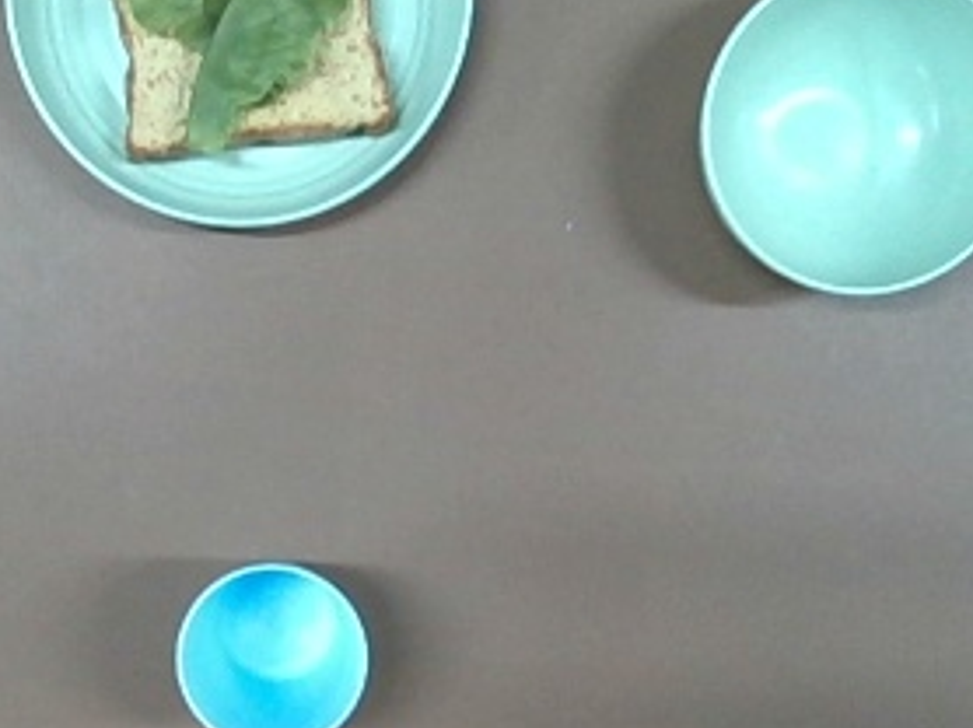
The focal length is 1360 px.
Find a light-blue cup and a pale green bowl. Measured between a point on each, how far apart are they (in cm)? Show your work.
Light-blue cup: at (274, 649), depth ≈ 62.6 cm
Pale green bowl: at (866, 127), depth ≈ 59.0 cm
Difference in the image plane ≈ 34.7 cm
Depth difference = 62.6 − 59.0 = 3.6 cm
Distance = √(difference in the image plane² + depth difference²) = √(34.7² + 3.6²) = 34.9 cm
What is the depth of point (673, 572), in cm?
62.5
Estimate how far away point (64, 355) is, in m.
0.616
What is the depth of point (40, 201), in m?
0.608
